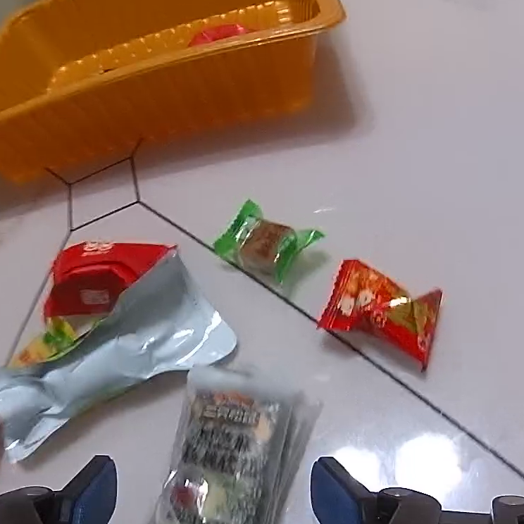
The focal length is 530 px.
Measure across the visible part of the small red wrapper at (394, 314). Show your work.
Real size ≈ 4.4 cm
Edges: (333, 290), (435, 331)
Size in the image = √((435 − 333)² + (331 − 290)²) = 110 px
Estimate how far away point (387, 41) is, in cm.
30.5
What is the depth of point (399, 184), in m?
0.243
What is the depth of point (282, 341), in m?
0.222
